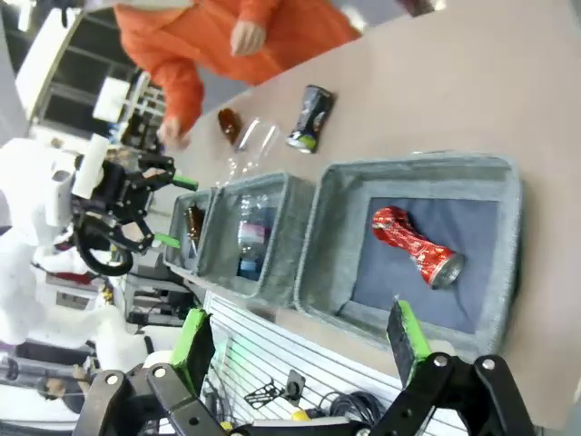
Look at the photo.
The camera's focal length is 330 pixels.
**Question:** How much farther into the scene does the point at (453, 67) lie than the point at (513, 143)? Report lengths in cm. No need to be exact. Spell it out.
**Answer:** eight centimetres

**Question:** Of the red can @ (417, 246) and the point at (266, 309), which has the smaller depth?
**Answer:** the red can @ (417, 246)

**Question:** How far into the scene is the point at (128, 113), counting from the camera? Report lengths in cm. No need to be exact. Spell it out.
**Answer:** four hundred thirty-three centimetres

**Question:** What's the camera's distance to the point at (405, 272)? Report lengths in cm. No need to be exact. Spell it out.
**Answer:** forty-three centimetres

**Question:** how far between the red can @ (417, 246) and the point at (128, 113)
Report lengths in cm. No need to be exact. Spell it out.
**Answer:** five hundred one centimetres

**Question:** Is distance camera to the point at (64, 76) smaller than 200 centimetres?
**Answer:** no

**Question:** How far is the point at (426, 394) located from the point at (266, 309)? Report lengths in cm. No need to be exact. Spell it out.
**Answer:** fifty-eight centimetres

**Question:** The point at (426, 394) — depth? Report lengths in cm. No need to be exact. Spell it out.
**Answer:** nine centimetres

